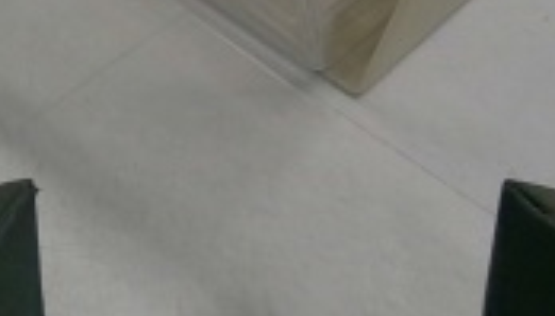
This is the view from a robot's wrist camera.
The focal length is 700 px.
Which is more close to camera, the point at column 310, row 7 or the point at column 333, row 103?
the point at column 310, row 7
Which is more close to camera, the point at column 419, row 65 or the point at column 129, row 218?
the point at column 129, row 218
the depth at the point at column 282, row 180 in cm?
15.8 centimeters
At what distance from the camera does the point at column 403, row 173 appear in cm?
16.5 centimeters
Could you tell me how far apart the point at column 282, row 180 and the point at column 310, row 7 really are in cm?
3.8 centimeters
